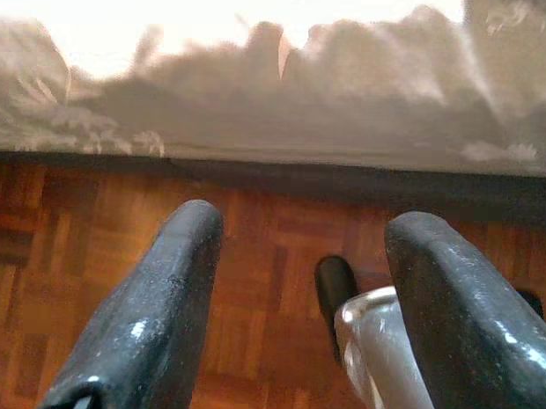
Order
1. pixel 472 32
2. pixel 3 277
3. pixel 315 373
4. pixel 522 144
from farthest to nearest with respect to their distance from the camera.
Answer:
pixel 3 277 → pixel 315 373 → pixel 522 144 → pixel 472 32

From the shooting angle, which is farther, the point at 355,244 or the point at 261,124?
the point at 355,244

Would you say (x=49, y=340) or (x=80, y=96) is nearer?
(x=80, y=96)

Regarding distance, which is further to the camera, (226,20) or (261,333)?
(261,333)

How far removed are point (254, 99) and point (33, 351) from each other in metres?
0.766

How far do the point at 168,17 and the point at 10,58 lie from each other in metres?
0.153

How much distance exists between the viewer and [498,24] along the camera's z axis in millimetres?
228

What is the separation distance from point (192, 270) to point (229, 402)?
721mm

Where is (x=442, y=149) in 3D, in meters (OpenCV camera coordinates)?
(0.153, -0.049, 0.315)

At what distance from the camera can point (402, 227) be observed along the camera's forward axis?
0.093m

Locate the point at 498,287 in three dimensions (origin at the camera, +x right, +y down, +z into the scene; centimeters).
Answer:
(4.0, 1.5, 6.2)

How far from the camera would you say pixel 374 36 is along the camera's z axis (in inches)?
9.51

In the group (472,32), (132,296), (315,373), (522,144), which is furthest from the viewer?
(315,373)

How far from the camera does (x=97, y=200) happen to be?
0.746 m

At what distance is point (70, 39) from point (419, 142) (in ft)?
0.997

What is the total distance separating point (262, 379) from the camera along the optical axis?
67.8 centimetres

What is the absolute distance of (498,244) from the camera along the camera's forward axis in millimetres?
644

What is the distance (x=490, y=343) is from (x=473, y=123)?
265 millimetres

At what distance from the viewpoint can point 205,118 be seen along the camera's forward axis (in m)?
0.323

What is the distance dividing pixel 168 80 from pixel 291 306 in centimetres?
50.8

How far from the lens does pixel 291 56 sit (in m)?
0.255

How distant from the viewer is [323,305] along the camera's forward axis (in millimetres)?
656

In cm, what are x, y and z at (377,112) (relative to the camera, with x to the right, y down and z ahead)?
(8.4, -7.5, 28.3)
